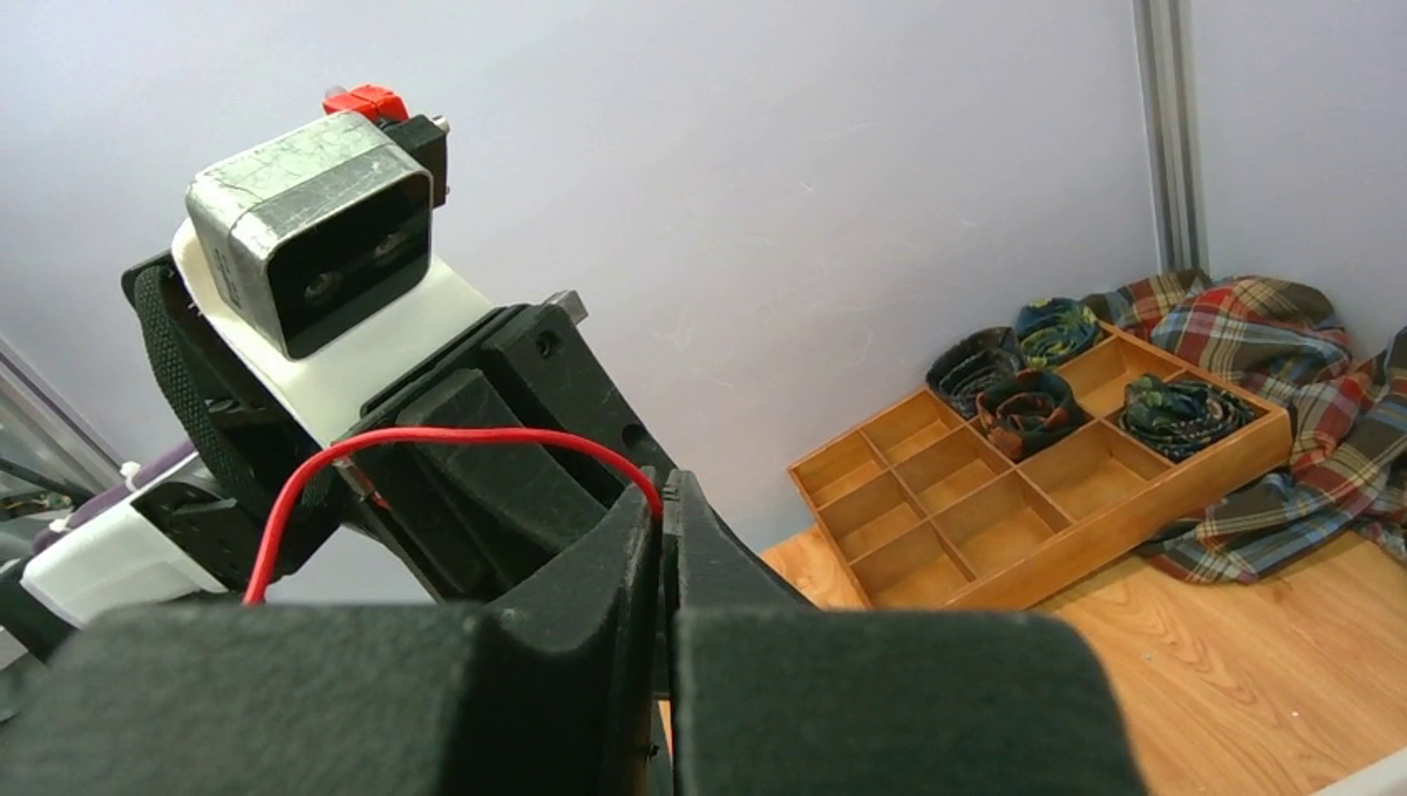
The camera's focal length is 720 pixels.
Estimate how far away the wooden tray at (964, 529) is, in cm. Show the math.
True size ≈ 34.1 cm
Edge pixels: (846, 571), (1200, 370)
Apparent size = √((1200 - 846)² + (571 - 370)²) = 407 px
Depth = focal length × true size / apparent size = 720 × 34.1 / 407 = 60.3 cm
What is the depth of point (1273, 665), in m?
0.465
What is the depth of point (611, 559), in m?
0.095
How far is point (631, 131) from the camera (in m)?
0.607
